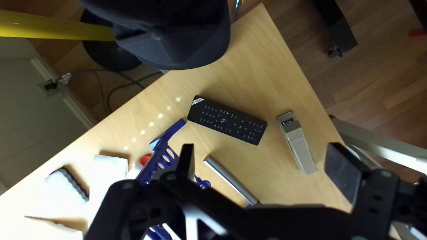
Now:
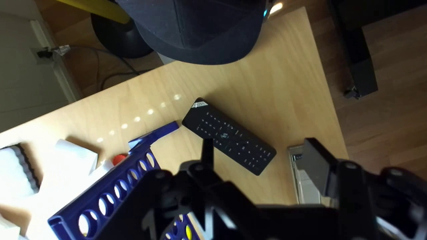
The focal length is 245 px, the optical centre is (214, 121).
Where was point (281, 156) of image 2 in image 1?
[272, 125]
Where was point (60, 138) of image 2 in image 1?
[95, 154]
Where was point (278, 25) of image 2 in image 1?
[244, 22]
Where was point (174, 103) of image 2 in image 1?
[177, 105]
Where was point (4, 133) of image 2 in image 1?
[50, 160]
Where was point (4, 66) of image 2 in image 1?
[21, 106]
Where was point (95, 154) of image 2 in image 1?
[125, 160]
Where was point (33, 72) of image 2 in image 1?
[46, 105]
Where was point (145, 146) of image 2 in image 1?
[164, 143]
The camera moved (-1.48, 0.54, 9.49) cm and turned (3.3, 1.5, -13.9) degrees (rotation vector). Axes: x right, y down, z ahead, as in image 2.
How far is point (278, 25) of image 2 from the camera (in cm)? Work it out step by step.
In image 1: (244, 22)
Lens distortion: small
With the camera's turn undone = (244, 22) rotated by (-3.3, -1.5, 13.9) degrees = (258, 47)
Shift in y = 47 - 25 = 22 px
Pixels from centre = 47 - 121 = -74 px
Depth = (focal length * move down - pixels from centre * move ahead) / shift = (245 * 0.54 - (-74) * 9.49) / 22 = (132.3 - (-702.26)) / 22 = 834.56 / 22 = 37.9 cm
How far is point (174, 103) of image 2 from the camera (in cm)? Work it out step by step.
In image 1: (177, 105)
Lens distortion: small
With the camera's turn undone = (177, 105) rotated by (-3.3, -1.5, 13.9) degrees = (174, 110)
Shift in y = 110 - 103 = 7 px, too small to triangulate
Depth ≈ 42.6 cm
